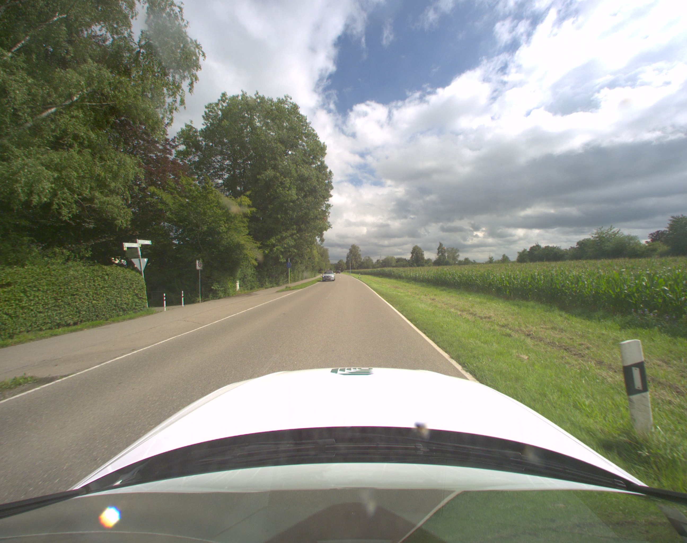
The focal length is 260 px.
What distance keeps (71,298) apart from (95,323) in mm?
1211

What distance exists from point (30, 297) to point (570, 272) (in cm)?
2050

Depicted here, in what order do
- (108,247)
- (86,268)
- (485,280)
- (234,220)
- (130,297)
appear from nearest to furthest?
(86,268) < (130,297) < (485,280) < (234,220) < (108,247)

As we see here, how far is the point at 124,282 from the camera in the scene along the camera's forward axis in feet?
38.7

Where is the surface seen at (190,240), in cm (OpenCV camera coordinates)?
(-1115, -206, 1822)

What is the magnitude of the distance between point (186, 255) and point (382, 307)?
15.2 meters

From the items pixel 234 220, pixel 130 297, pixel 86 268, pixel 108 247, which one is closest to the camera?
pixel 86 268

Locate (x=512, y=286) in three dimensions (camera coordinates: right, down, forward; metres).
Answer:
(9.06, 0.90, 14.16)

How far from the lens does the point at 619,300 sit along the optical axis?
8.99 m

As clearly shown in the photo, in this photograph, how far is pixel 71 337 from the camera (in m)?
8.07

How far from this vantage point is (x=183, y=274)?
62.0 feet

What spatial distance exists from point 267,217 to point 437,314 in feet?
94.8

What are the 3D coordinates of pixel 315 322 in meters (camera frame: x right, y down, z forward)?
(-0.97, 1.55, 7.65)

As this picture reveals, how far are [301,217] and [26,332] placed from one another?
26897 millimetres

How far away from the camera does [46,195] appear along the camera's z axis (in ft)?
27.1

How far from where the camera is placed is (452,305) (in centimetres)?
1186

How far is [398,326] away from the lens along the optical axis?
278 inches

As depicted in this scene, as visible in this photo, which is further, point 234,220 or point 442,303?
point 234,220

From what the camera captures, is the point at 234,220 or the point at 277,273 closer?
the point at 234,220

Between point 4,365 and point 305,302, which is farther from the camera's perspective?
point 305,302

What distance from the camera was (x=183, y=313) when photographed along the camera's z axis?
12.0m

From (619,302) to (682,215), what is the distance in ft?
256

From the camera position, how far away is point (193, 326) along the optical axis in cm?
804
